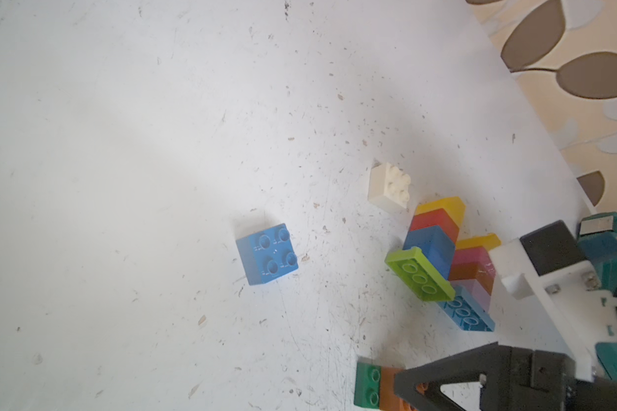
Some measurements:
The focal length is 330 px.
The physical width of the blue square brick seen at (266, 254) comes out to 3.6 centimetres.
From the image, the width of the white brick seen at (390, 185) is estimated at 3.8 centimetres.
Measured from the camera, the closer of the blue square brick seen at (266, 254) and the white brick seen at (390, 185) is the blue square brick.
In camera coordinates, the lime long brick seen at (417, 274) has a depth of 29.9 centimetres.
